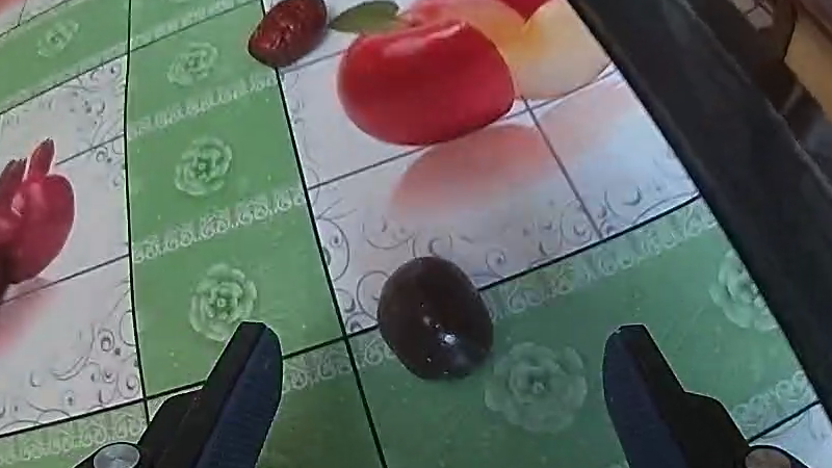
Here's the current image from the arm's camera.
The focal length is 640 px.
Would you mind estimating how wide the glossy dark plum @ (436,315) is? (in mm)
Answer:
approx. 24 mm
